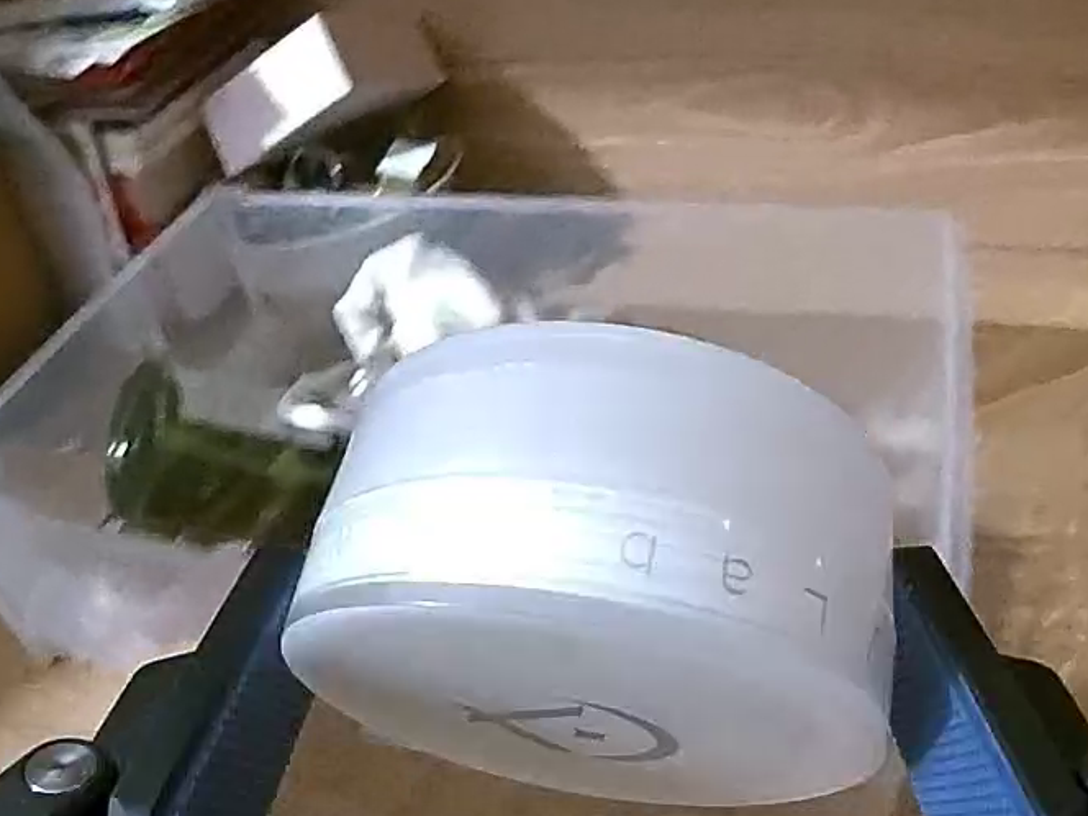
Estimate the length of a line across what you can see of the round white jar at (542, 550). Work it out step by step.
True size ≈ 5.6 cm
Edges: (321, 515), (893, 607)
Size in pixels = √((893 − 321)² + (607 − 515)²) = 579 px
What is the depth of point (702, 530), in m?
0.085
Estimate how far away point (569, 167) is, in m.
0.434
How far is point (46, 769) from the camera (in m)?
0.068
